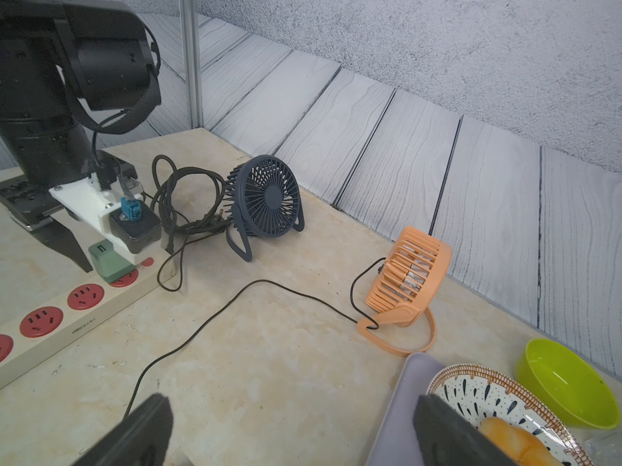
**Give me the depth of the spot at (465, 442). Tell me briefly.**
That's 68mm.

**Which of the spot at (435, 306) or the spot at (176, 264) is the shorter distance from the camera? Tell me briefly.**
The spot at (176, 264), it seems.

**distance camera the spot at (460, 144)
Tell me briefly.**
The depth is 467mm.

**Which is the closer of the two, the spot at (334, 422) or the spot at (565, 230)? Tell me briefly.**
Should be the spot at (334, 422).

